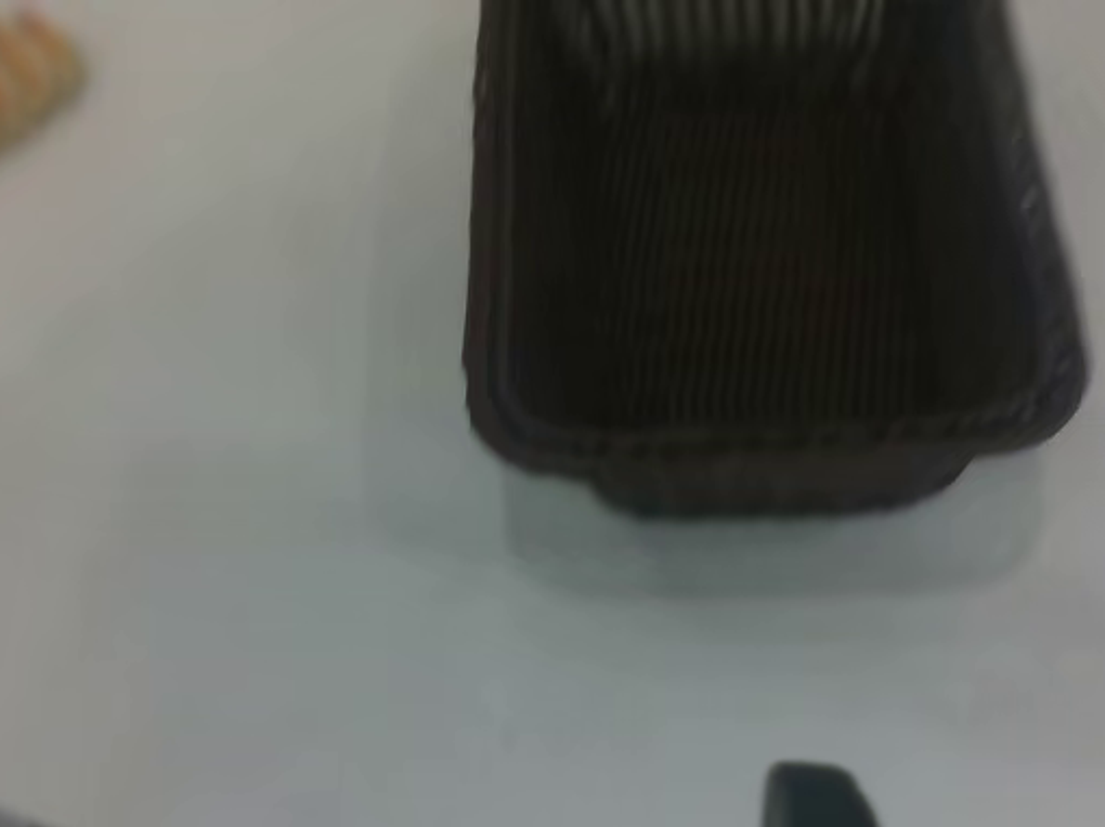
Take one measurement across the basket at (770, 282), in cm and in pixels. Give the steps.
True span ≈ 18.8 cm
Opposite edges: (473, 257), (1062, 257)
Apparent span = 1062 - 473 = 589 px
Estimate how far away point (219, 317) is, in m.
0.579
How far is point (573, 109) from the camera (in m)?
0.567
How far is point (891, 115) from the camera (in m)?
0.577
